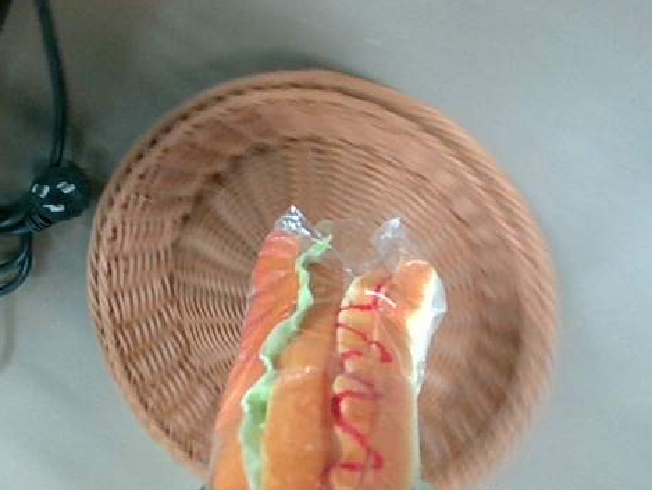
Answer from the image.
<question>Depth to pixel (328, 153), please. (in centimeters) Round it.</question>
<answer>About 34 centimeters.</answer>
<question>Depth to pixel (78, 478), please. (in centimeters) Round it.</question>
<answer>It's roughly 48 centimeters from the lens.</answer>
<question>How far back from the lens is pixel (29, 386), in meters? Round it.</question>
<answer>That's 0.47 meters.</answer>
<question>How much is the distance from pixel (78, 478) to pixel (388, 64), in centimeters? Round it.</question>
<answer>Roughly 43 centimeters.</answer>
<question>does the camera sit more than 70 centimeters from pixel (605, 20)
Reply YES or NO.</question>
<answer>NO</answer>
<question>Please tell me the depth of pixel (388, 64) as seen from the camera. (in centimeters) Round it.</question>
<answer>Looks like 33 centimeters.</answer>
